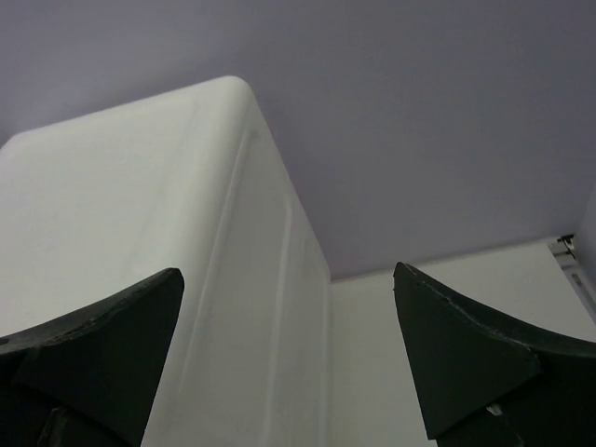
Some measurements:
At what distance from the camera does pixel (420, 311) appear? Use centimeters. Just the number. 11.7
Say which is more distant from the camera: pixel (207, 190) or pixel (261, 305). pixel (261, 305)
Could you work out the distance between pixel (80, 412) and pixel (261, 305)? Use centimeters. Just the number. 26.5
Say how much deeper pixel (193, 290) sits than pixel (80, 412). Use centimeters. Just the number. 15.6
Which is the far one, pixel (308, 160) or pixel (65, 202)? pixel (308, 160)
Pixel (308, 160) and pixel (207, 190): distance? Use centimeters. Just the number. 24.2
